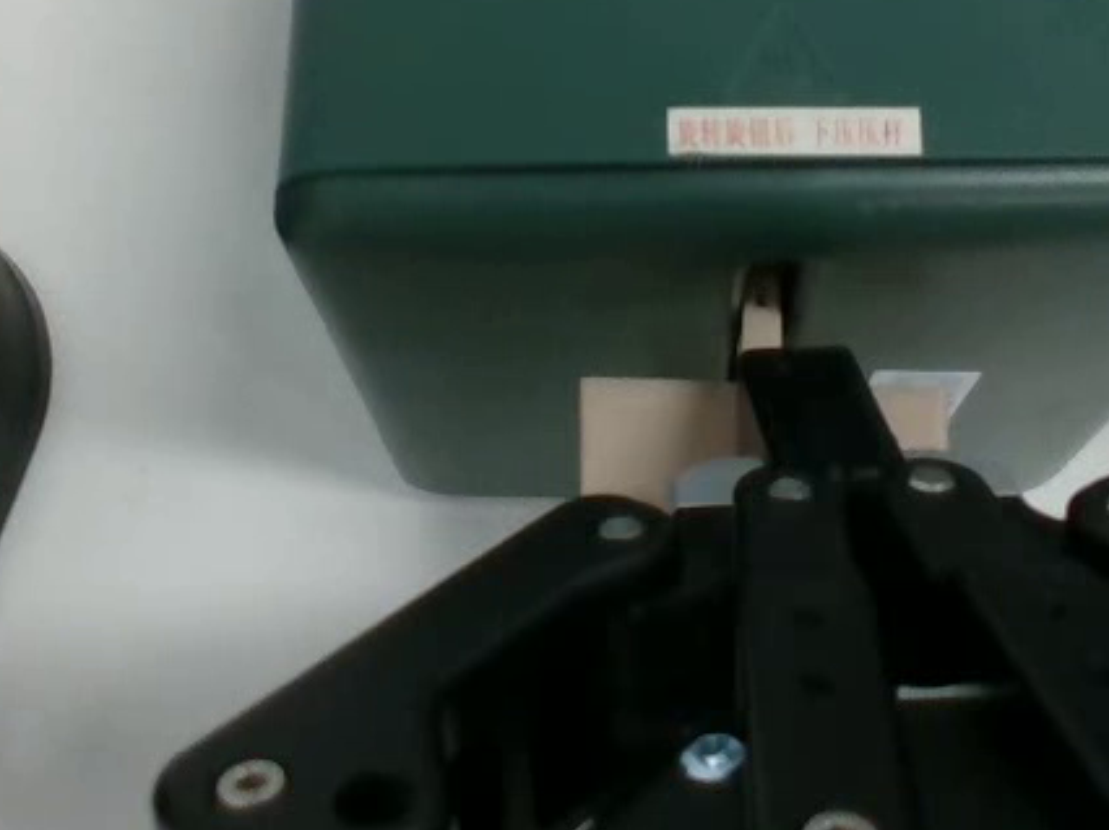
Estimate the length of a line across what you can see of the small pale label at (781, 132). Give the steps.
Real size ≈ 3.0 cm
Edges: (667, 132), (920, 132)
Apparent size = 920 - 667 = 253 px
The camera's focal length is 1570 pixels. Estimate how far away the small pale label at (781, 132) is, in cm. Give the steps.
Distance from the camera = focal length · real size / apparent size = 1570 · 3.0 / 253 = 18.6 cm
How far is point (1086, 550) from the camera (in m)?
0.143
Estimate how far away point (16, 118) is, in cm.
37.4
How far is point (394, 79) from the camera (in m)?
0.194
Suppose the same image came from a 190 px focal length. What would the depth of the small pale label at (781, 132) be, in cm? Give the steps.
Distance from the camera = focal length · real size / apparent size = 190 · 3.0 / 253 = 2.3 cm
